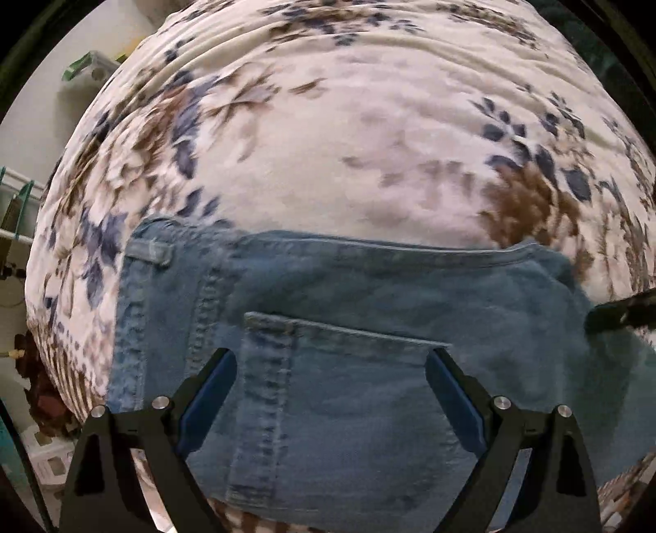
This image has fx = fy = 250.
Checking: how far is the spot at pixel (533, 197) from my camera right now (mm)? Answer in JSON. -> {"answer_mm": 143}
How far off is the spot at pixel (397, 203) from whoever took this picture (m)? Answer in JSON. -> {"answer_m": 0.153}
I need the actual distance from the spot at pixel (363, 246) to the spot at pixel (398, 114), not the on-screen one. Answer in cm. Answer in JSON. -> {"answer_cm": 12.0}
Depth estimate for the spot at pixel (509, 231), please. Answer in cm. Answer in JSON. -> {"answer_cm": 14.2}
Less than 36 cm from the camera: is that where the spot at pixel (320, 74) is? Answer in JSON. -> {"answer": true}
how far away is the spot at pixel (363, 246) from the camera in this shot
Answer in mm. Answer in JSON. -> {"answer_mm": 131}
